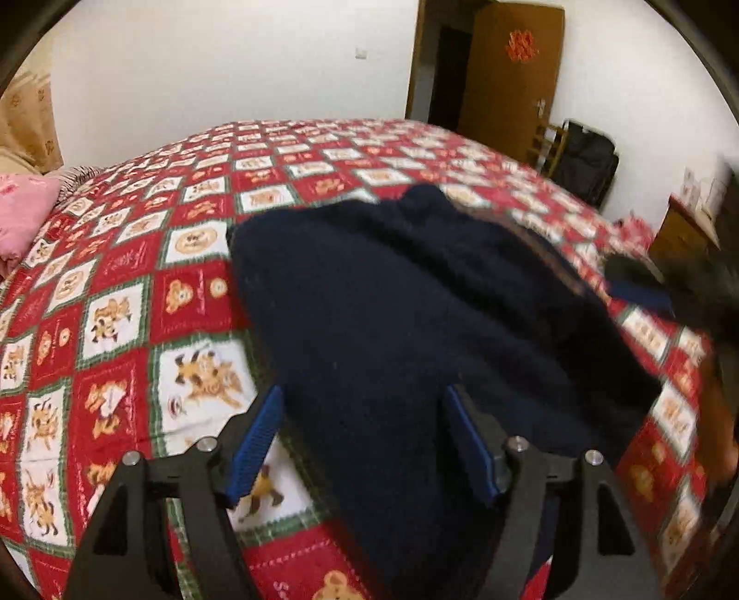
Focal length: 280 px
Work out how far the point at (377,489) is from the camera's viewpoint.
Maybe 97 millimetres.
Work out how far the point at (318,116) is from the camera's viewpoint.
Maybe 1608 millimetres.
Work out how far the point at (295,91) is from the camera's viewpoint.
Maybe 1400 millimetres.
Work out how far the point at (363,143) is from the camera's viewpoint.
Maybe 616 millimetres.
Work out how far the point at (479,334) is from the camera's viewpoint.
Maybe 147 millimetres.
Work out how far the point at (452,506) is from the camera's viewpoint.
Maybe 89 millimetres.
